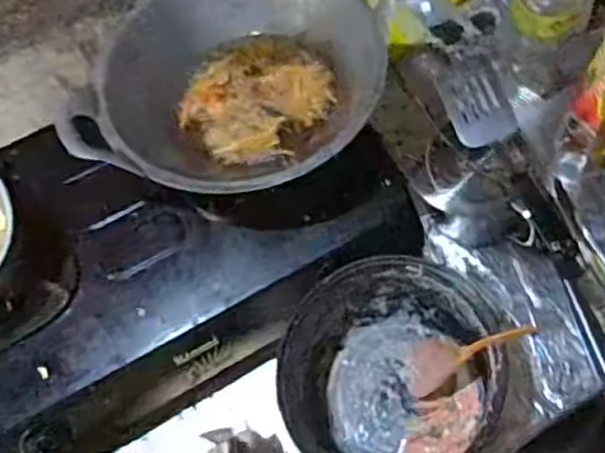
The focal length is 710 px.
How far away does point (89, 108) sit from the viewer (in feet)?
2.67

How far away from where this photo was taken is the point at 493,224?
2.684 feet

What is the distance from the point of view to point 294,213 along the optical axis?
2.661 ft

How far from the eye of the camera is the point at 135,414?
0.81 m

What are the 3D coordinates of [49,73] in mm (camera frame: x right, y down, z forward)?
(-336, -208, 1026)

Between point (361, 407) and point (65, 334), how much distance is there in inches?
13.20

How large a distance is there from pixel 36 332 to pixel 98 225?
13.3 cm

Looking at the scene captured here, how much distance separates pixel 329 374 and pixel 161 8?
0.47 m

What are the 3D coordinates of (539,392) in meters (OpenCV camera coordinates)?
(0.279, 0.195, 0.793)

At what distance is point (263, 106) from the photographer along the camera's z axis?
2.741ft

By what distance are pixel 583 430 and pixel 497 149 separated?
0.79 meters

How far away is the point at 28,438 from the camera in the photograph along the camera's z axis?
777 mm

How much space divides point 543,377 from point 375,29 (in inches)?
17.59

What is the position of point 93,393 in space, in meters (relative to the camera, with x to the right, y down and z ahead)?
(-0.215, 0.179, 0.787)

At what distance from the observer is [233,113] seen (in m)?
0.84

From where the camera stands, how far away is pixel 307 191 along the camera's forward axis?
31.91 inches

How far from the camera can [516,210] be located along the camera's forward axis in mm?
799

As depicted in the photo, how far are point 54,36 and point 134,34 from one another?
22.2 centimetres
